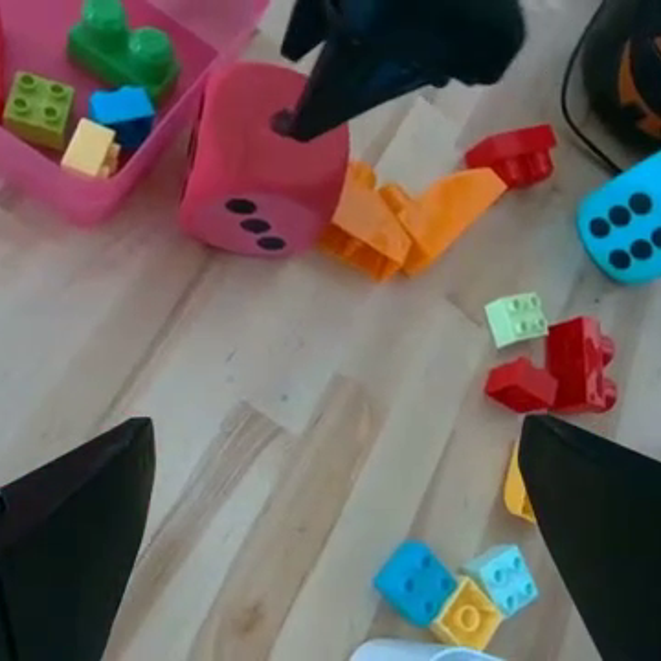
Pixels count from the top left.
the blue brick at [415, 584] alignment move from the tool axis: right 6.0 cm, down 18.4 cm
hand lateral shift for the red die at [265, 184]: left 2.2 cm
vertical end effector jog to the red die at [265, 184] in wrist frame: up 2.5 cm
required lateral move for the green brick at [39, 103]: left
up-down alignment to the green brick at [39, 103], tool frame: up 6.5 cm
